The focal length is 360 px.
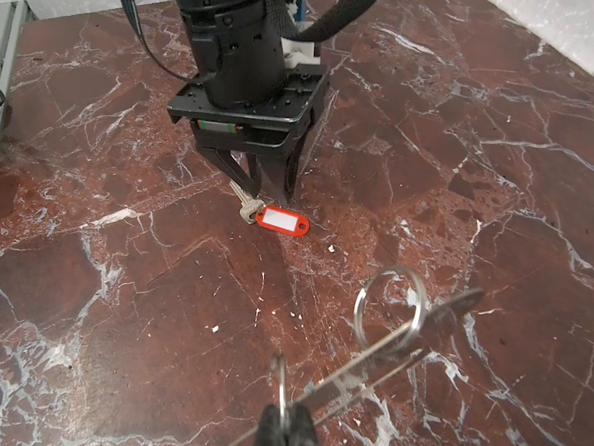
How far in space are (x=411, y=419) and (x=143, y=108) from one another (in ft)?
1.279

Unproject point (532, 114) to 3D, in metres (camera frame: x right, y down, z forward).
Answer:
(0.271, -0.118, 0.427)

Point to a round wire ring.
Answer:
(357, 311)

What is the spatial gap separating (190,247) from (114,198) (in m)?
0.095

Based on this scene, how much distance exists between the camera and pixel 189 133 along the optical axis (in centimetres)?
38.7

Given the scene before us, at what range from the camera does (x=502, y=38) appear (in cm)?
52.1

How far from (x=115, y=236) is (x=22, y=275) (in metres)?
0.076

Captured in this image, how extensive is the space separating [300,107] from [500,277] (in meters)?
0.214

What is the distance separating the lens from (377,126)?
1.327 feet

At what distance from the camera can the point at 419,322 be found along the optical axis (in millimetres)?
274

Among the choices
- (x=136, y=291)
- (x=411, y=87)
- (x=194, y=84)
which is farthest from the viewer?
(x=411, y=87)

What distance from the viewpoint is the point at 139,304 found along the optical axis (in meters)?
0.277

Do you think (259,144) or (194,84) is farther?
(194,84)

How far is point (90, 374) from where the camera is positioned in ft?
0.810

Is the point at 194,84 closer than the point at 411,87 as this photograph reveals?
Yes

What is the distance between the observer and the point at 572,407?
252 millimetres

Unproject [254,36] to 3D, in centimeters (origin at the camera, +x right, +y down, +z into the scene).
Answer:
(-2.5, -9.9, 20.1)

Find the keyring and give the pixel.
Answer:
(282, 221)

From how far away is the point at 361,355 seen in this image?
0.262 meters
